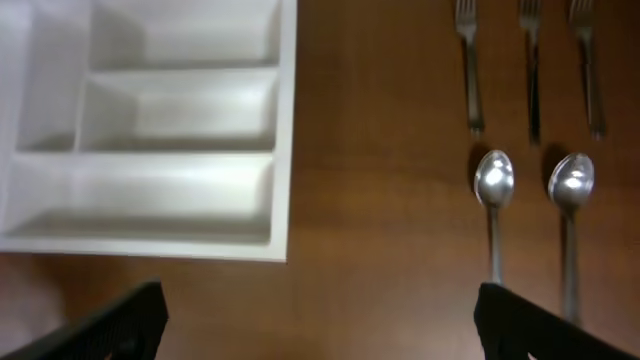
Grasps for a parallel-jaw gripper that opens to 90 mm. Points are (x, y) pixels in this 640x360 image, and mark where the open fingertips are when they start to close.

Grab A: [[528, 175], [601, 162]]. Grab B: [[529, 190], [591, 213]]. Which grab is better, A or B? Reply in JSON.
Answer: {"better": "A", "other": "slips"}

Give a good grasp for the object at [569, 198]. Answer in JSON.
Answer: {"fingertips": [[539, 183], [596, 180]]}

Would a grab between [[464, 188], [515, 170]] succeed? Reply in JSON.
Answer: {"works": true}

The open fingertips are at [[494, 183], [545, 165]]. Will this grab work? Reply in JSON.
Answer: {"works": false, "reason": "finger_hits_object"}

